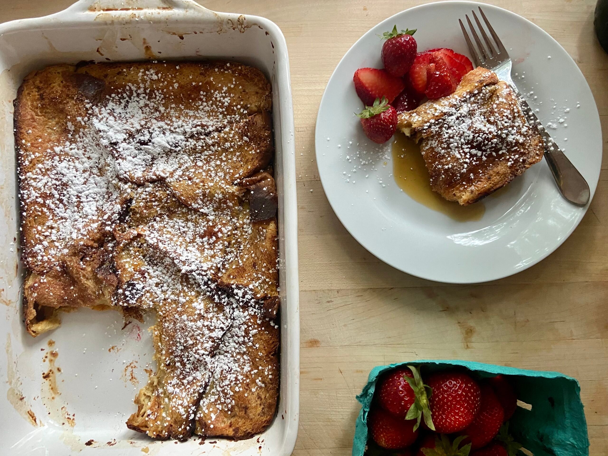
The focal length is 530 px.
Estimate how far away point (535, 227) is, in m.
0.451
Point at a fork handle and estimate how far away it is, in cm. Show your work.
Location: (559, 162)
Edges: (515, 88), (583, 205)
Size in pixels = sqrt((583 - 515)^2 + (205 - 88)^2) = 135 px
Actual size: about 11.6 cm
Distance from the camera = focal length * actual size / size in pixels = 530 * 11.6 / 135 = 45.5 cm
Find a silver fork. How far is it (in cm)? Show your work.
Location: (502, 71)
Edges: (467, 14), (584, 204)
Size in pixels = sqrt((584 - 467)^2 + (204 - 14)^2) = 223 px
Actual size: about 19.1 cm
Distance from the camera = focal length * actual size / size in pixels = 530 * 19.1 / 223 = 45.4 cm
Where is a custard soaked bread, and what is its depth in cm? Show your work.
Location: (160, 225)
Edges: (100, 64), (236, 438)
Size in pixels = sqrt((236 - 100)^2 + (438 - 64)^2) = 398 px
Actual size: about 32.1 cm
Distance from the camera = focal length * actual size / size in pixels = 530 * 32.1 / 398 = 42.7 cm
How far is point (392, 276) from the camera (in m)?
0.466
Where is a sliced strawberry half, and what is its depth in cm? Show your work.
Location: (376, 85)
Edges: (354, 81), (403, 89)
Size in pixels = sqrt((403 - 354)^2 + (89 - 81)^2) = 50 px
Actual size: about 4.2 cm
Distance from the camera = focal length * actual size / size in pixels = 530 * 4.2 / 50 = 44.5 cm
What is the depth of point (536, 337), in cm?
46.8
